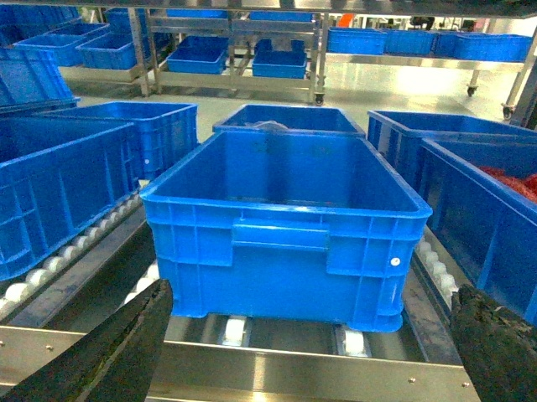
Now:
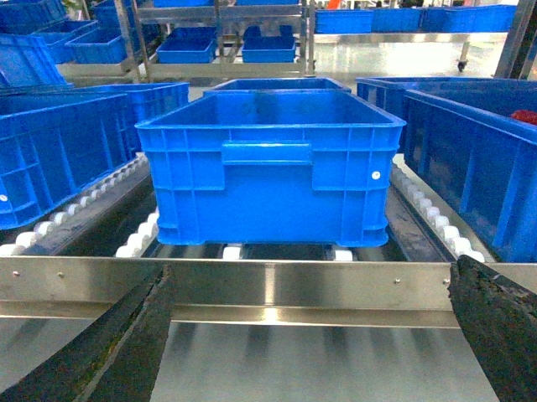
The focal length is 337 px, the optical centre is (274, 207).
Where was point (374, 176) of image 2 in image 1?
[393, 262]
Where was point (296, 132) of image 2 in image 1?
[314, 216]
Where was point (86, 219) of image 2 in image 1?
[82, 276]
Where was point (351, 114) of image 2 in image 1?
[365, 165]
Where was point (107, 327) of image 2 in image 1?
on the gripper
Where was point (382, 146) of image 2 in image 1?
[404, 236]
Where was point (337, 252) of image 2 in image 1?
[347, 334]
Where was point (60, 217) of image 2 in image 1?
[55, 263]
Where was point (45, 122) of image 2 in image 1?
[46, 165]
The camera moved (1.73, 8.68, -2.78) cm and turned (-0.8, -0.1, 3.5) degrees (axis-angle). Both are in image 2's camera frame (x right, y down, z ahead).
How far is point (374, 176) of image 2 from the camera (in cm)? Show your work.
In image 1: (393, 262)
Lens distortion: small
With the camera's turn undone = (393, 262) rotated by (0.8, 0.1, -3.5) degrees = (396, 250)
Shift in y = 250 − 176 = 74 px
Pixels from centre = 250 − 207 = 43 px
Depth = (focal length × move down − pixels from centre × move ahead) / shift = (337 × 8.68 − 43 × (-2.78)) / 74 = (2925.16 − (-119.54)) / 74 = 3044.7 / 74 = 41.1 cm
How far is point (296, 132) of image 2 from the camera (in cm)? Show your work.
In image 1: (314, 216)
Lens distortion: small
With the camera's turn undone = (314, 216) rotated by (0.8, 0.1, -3.5) degrees = (315, 209)
Shift in y = 209 − 132 = 77 px
Pixels from centre = 209 − 207 = 2 px
Depth = (focal length × move down − pixels from centre × move ahead) / shift = (337 × 8.68 − 2 × (-2.78)) / 77 = (2925.16 − (-5.56)) / 77 = 2930.72 / 77 = 38.1 cm
